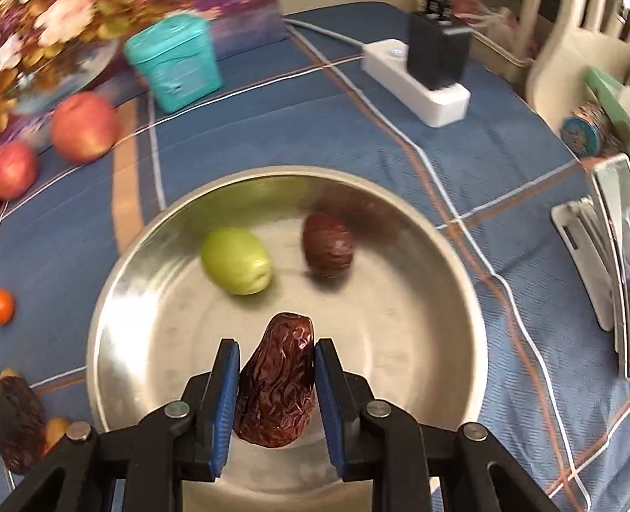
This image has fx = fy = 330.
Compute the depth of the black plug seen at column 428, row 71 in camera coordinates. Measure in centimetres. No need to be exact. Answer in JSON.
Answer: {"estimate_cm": 23}
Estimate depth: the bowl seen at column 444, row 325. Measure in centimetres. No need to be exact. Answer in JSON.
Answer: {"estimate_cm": 17}
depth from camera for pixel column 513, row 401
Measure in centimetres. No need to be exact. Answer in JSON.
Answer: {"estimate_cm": 16}
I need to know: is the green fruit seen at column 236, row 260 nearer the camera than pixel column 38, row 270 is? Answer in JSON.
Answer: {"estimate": true}
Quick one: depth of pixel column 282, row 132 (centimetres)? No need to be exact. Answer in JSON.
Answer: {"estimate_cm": 25}
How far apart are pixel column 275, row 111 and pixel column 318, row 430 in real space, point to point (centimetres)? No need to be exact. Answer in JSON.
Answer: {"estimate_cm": 25}
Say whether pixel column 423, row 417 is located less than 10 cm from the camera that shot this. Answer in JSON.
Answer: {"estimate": false}
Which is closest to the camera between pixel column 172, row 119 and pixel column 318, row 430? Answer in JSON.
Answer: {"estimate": "pixel column 318, row 430"}
